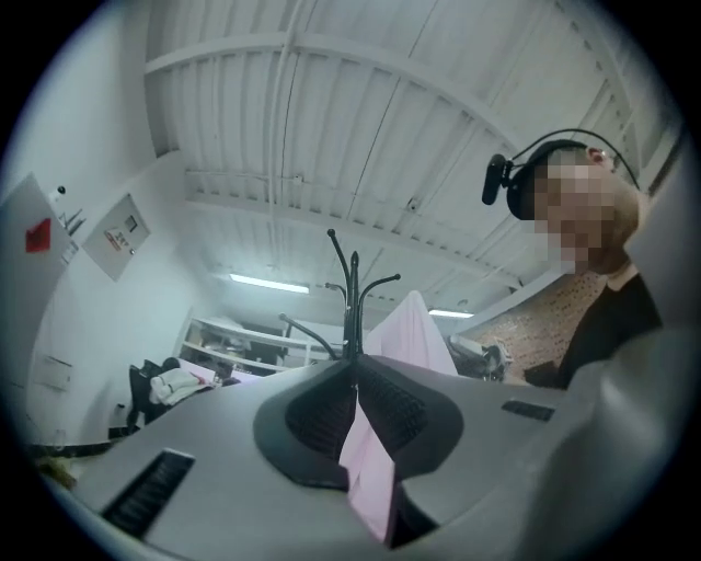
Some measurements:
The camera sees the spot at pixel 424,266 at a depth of 2.4 meters.
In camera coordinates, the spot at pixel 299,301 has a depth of 3.3 meters.
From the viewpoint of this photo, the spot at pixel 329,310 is 3.5 meters away.
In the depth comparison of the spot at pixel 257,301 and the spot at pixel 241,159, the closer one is the spot at pixel 241,159.
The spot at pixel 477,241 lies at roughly 1.9 meters from the camera.
